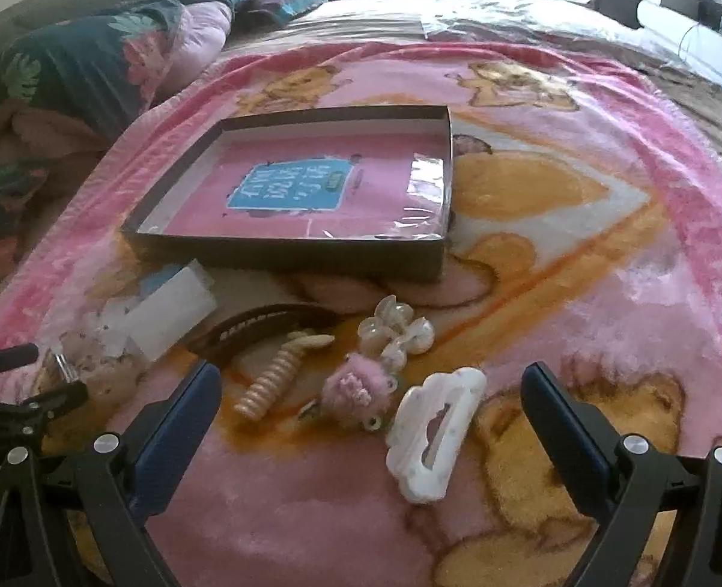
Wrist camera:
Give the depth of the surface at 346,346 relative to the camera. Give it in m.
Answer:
The depth is 0.240 m.
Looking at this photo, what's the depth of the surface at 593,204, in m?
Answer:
Roughly 0.288 m from the viewpoint.
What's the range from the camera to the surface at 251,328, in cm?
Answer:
About 23.4 cm from the camera.
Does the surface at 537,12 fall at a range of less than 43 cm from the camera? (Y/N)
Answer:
N
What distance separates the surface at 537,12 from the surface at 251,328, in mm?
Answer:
Close to 1354 mm.
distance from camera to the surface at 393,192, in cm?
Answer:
The surface at 393,192 sits about 33.0 cm away.
